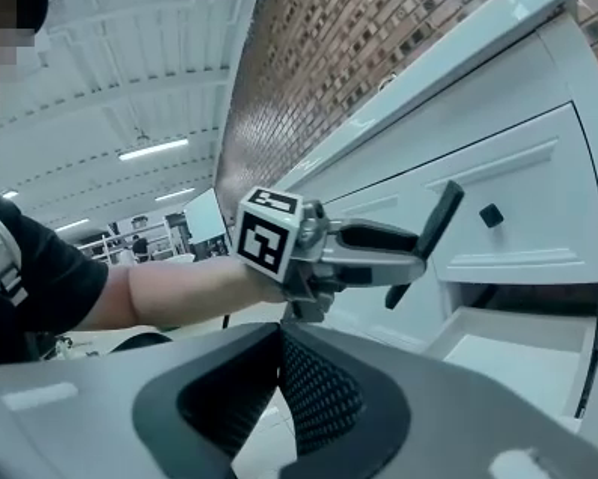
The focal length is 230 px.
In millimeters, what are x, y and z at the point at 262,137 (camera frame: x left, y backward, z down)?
(384, -2284, -1102)

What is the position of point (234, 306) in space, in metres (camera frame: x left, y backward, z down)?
(0.083, -0.287, 0.089)

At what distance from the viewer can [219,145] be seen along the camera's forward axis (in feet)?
12.573

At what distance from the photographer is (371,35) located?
75.7cm

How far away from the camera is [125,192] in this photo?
146.29 inches

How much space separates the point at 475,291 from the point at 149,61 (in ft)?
10.949

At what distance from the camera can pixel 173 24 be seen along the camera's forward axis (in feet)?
4.927

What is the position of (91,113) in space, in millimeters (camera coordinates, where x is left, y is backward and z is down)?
(2810, -2066, -1649)

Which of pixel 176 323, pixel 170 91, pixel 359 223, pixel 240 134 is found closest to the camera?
pixel 359 223

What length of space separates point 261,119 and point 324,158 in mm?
1949

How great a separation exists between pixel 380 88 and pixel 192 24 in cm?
224.2

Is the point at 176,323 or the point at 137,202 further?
the point at 137,202

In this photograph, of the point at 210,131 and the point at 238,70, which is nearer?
the point at 238,70

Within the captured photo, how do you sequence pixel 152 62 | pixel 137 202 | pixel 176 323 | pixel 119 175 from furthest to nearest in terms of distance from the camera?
pixel 137 202 → pixel 119 175 → pixel 152 62 → pixel 176 323

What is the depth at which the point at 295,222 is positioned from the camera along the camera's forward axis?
210mm

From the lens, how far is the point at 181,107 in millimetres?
2807

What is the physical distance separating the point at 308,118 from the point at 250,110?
1.264m

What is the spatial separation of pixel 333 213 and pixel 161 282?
50.5 centimetres

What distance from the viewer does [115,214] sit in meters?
3.851

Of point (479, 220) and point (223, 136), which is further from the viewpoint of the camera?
point (223, 136)

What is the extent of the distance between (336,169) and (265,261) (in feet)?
1.433

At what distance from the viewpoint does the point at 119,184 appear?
356.9 centimetres

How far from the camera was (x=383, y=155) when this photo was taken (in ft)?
1.442
